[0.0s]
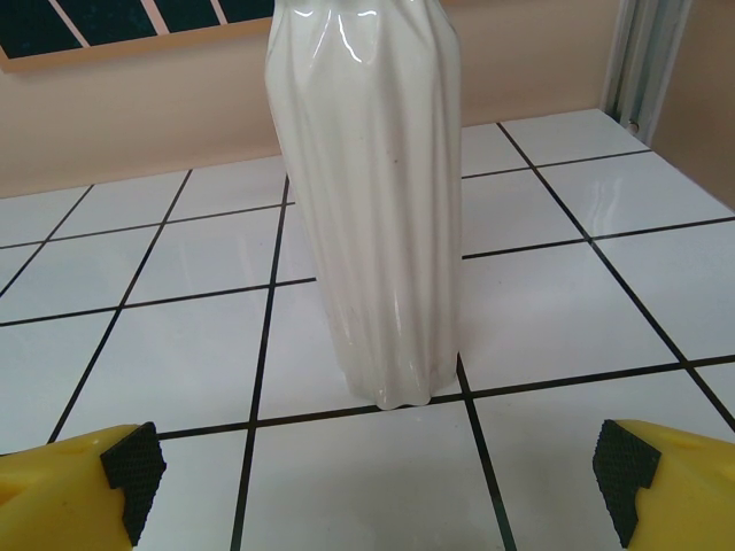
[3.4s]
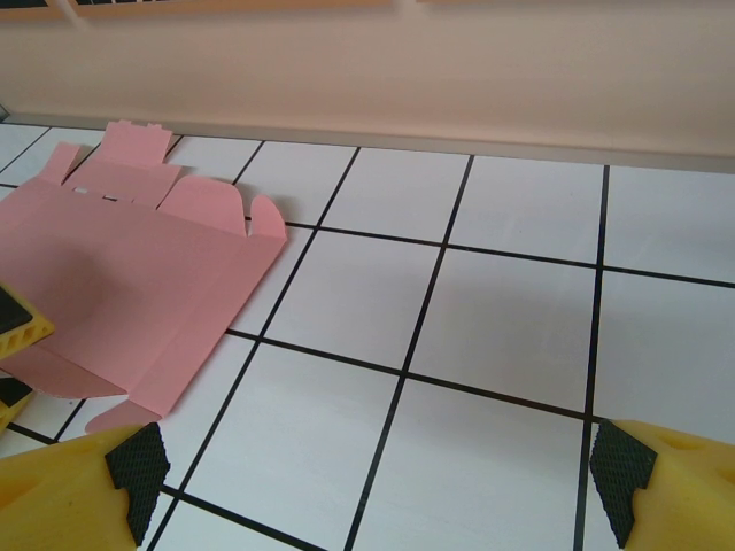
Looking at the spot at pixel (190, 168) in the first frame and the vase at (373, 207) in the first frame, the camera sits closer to the vase at (373, 207) in the first frame.
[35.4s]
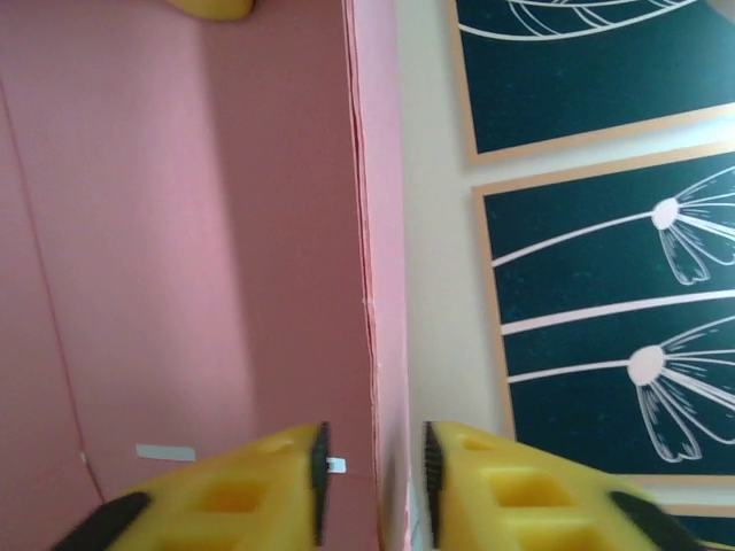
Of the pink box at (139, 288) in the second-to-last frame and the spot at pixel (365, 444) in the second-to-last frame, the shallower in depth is the spot at pixel (365, 444) in the second-to-last frame.
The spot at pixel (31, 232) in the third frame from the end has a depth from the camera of 38.5 centimetres.
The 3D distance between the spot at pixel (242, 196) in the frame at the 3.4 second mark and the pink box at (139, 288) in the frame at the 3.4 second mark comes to 11.3 centimetres.
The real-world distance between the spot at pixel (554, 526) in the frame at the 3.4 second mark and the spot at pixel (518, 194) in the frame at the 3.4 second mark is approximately 21.8 centimetres.
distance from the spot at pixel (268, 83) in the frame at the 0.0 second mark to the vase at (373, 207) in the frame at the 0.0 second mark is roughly 4.6 centimetres
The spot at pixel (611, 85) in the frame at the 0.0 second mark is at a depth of 44.8 centimetres.
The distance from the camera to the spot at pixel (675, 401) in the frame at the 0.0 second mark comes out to 19.1 centimetres.
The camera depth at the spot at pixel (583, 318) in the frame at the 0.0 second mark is 23.3 centimetres.
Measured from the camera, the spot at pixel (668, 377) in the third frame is 44.3 centimetres away.
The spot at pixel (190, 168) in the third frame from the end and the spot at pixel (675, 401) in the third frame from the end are 45.4 centimetres apart.
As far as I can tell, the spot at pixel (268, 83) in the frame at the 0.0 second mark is 12.9 centimetres from the camera.
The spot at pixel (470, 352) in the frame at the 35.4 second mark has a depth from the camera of 49.7 centimetres.
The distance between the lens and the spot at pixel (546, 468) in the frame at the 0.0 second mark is 17.7 centimetres.
